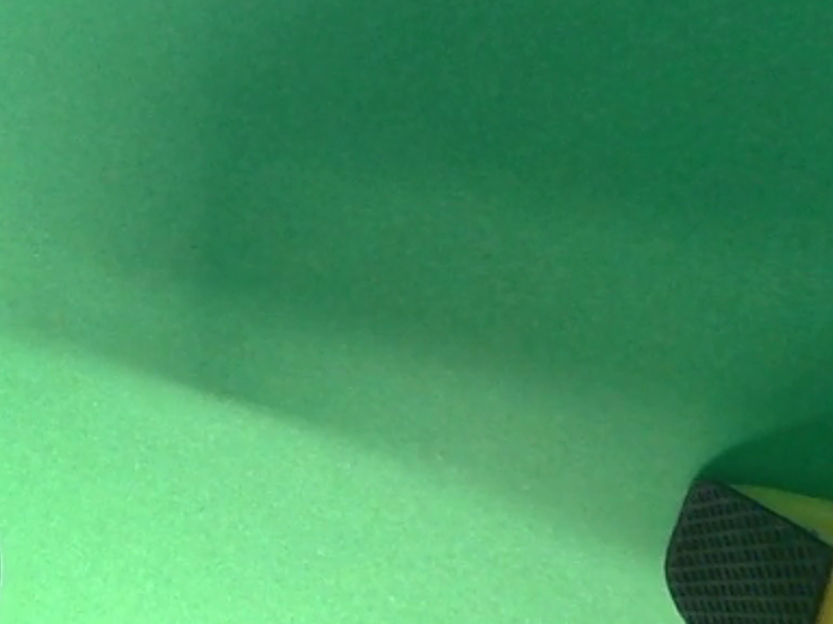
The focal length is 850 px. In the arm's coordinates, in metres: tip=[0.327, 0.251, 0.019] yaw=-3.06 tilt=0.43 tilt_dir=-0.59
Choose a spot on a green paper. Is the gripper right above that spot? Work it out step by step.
Green paper: pixel (355, 127)
Where the gripper would land: (371, 485)
Gap right in the image ~ -0.001 m
Gap up in the image ~ 0.043 m
Image right, in the arm's axes = (cos(yaw), sin(yaw)) = (cos(-3.06), sin(-3.06)) = (-0.997, -0.082)
Image up, in the arm's axes = (-sin(yaw), cos(yaw)) = (0.082, -0.997)
Move = gap right * image right + gap up * image up = -0.001 * (-0.997, -0.082) + 0.043 * (0.082, -0.997) = (0.005, -0.043) m
Target = tip + move = (0.327, 0.251) + (0.005, -0.043) = (0.332, 0.208) m
Distance to move = sqrt(0.005**2 + (-0.043)**2) = 0.043 m
Lined up (within 0.02 m)? 0.043 >= 0.02, so no
